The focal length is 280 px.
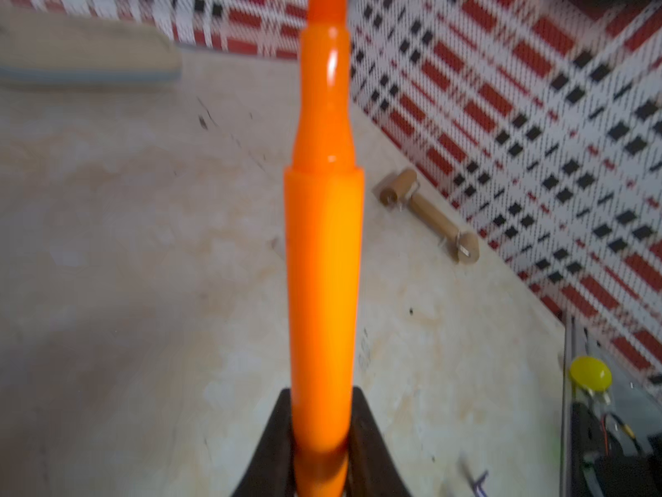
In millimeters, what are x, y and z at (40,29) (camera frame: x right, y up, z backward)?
(-261, 184, -236)

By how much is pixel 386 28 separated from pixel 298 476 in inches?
27.75

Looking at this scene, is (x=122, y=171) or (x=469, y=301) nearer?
(x=122, y=171)

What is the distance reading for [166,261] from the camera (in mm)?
228

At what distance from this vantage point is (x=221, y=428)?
0.612 ft

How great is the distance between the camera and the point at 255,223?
0.297 meters

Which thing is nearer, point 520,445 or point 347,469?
point 347,469

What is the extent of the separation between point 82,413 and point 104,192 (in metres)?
0.163

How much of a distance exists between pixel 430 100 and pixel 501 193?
0.724 ft

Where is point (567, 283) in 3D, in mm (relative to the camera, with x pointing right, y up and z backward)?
(444, -61, -547)

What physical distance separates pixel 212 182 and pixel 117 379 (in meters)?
0.192

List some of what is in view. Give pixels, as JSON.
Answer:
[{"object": "orange pen", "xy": [323, 280]}]

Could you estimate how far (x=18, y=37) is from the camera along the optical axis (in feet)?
0.726

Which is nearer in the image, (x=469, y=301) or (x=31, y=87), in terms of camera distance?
(x=31, y=87)

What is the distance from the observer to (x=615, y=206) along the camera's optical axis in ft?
1.546

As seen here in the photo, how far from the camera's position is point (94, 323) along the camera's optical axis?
182mm

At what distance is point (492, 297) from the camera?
45.2cm

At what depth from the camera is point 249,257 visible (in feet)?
0.885
